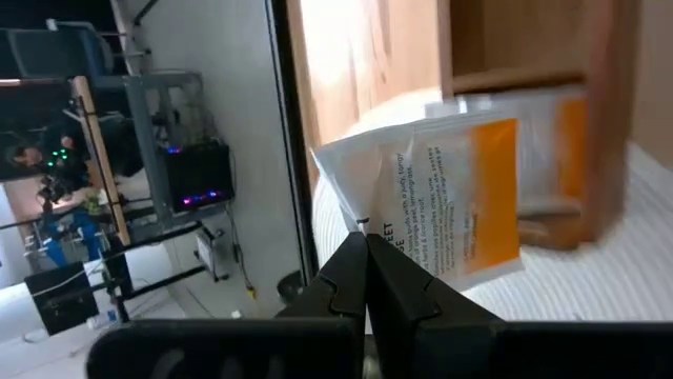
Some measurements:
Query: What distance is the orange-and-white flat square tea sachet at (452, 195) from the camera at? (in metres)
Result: 0.1 m
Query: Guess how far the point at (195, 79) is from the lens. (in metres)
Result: 2.8 m
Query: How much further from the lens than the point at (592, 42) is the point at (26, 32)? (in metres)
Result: 2.8 m
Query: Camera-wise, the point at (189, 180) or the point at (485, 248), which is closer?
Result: the point at (485, 248)
